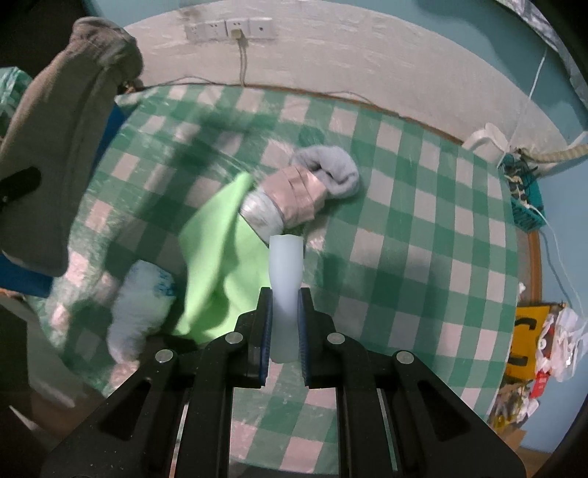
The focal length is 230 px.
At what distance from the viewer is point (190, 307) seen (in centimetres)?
14.6

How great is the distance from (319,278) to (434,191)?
0.175 m

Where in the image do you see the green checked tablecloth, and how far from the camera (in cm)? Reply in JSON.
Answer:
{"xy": [422, 220], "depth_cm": 21.5}

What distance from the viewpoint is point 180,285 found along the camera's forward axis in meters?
0.194

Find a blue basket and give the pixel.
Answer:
[525,205]

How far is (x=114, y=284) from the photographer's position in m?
0.185

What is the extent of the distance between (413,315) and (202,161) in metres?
0.274

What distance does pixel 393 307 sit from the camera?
0.625 ft

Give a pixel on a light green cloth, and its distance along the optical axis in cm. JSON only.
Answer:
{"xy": [220, 257], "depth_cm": 14.7}

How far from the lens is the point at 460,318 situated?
0.582ft

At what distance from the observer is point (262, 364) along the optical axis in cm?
6.7

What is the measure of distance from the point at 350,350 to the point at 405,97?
2.827 feet

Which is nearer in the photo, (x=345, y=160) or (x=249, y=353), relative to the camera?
(x=249, y=353)

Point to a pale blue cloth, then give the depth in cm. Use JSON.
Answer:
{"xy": [139, 305], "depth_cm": 14.6}

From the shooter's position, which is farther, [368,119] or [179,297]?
[368,119]

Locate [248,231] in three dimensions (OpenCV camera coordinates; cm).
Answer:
(-2.5, -0.5, 15.8)

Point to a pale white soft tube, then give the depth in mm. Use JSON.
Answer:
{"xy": [286, 268], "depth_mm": 122}

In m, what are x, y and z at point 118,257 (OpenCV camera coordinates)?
(-0.178, 0.021, 0.194)

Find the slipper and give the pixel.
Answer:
(62,154)

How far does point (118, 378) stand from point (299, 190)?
24.9 centimetres

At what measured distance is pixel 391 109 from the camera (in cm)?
68.0

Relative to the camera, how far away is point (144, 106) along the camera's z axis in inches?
9.60

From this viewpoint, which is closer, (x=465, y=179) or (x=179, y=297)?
(x=179, y=297)
